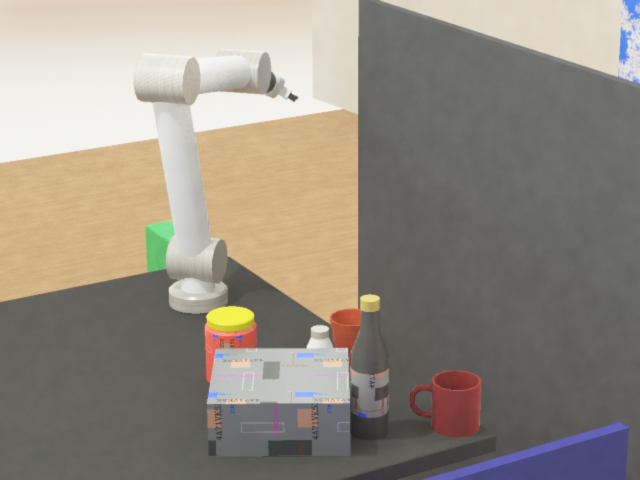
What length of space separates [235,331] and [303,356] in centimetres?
13.5

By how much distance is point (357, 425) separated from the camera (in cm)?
251.9

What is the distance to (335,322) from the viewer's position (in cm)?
277.3

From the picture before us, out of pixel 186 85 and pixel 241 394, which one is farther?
pixel 186 85

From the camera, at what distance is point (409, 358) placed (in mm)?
3374

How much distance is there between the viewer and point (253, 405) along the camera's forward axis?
244.0 cm

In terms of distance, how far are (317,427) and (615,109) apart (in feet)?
2.396

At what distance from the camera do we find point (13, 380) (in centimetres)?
274.1

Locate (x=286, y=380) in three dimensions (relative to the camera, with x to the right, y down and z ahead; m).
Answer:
(-0.053, 0.223, 2.516)

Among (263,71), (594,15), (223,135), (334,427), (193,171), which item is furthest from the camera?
(223,135)

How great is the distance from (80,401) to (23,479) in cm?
27.5

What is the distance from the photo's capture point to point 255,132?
294.59 inches

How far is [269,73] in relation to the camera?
125.58 inches

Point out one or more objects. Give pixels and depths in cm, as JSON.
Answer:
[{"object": "mug", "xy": [452, 403], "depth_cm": 250.9}, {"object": "bottle", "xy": [369, 375], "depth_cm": 248.1}]

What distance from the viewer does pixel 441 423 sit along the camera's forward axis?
99.59 inches

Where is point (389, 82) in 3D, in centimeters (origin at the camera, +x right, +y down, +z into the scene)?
(14.2, -32.2, 324.8)

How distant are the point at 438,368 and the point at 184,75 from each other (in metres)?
0.896

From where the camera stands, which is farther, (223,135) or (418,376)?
(223,135)
